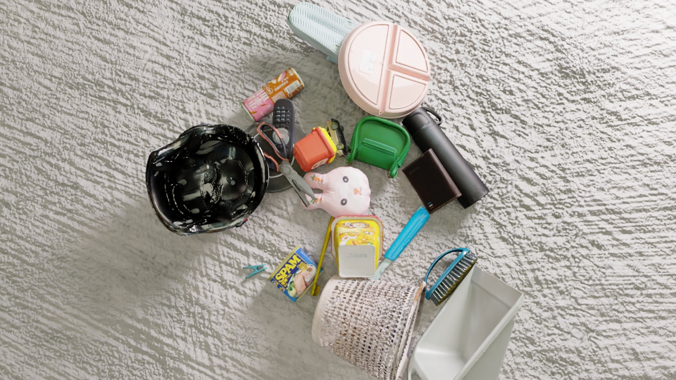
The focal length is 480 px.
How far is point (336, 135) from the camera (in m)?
1.09
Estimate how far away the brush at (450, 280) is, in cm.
106.3
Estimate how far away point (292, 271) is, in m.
1.05
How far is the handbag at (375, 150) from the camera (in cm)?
109.1
